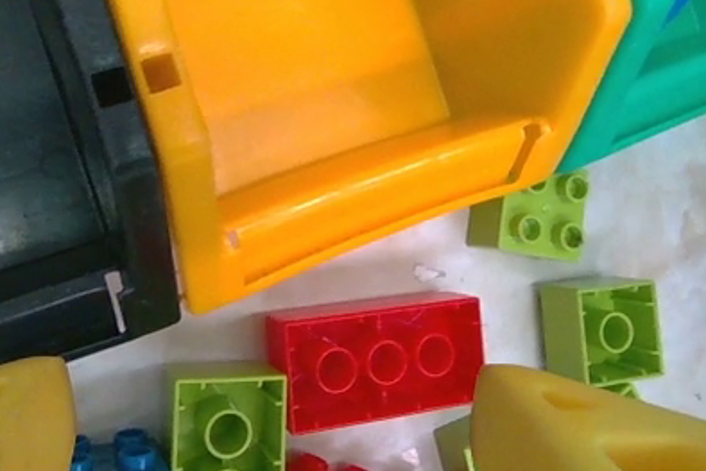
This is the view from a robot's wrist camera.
Scanning the photo from the right edge inward, does the lime brick at <228, 459> show up later than the red brick at <373, 359>?
A. yes
B. no
=> A.
Along the camera's left-right direction, which way would the lime brick at <228, 459> have to move to get farther from the red brick at <373, 359>: right or left?
A. right
B. left
=> B.
